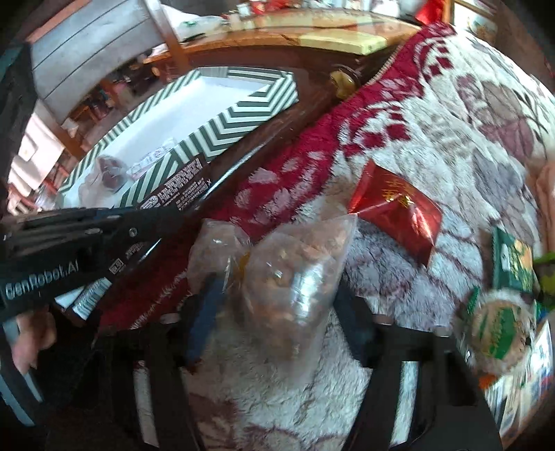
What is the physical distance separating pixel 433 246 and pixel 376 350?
0.079 metres

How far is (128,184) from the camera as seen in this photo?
0.657ft

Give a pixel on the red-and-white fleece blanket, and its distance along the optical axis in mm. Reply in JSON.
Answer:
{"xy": [434, 121], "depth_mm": 177}

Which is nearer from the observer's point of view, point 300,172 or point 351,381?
point 351,381

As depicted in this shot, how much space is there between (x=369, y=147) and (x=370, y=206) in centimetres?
9.0

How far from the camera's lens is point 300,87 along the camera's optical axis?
230mm

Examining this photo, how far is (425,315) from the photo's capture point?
92 mm

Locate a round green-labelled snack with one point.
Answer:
(496, 330)

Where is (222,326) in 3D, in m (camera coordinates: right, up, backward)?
(-0.034, -0.065, -0.127)

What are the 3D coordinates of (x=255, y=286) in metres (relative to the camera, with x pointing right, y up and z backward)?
(-0.009, -0.029, -0.100)

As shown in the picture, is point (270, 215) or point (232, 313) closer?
point (232, 313)

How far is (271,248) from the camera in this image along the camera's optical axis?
0.340 ft

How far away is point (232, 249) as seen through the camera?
0.116 m

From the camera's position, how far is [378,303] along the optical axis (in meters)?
0.106

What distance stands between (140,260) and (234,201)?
0.324ft

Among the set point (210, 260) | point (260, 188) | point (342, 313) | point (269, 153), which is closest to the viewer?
point (342, 313)

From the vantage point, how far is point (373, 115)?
19.7cm

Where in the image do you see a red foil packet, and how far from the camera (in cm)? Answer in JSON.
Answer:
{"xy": [399, 212], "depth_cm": 10.9}

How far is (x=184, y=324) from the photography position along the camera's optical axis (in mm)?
71

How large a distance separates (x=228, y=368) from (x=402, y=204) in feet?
0.478
